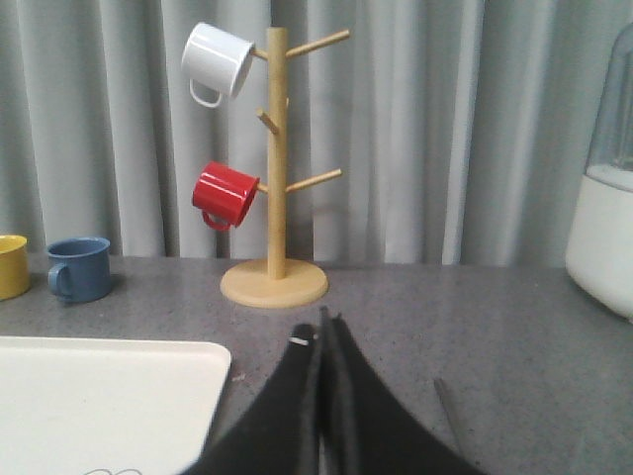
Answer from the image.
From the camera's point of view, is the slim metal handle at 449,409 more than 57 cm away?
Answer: no
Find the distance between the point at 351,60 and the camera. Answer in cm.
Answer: Somewhere near 71.7 cm.
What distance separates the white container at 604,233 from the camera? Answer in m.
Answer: The depth is 0.600 m.
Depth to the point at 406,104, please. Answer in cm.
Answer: Estimated at 70.3 cm.
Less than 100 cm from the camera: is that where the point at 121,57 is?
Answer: yes
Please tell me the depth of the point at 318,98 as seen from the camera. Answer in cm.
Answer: It's about 71.1 cm away.
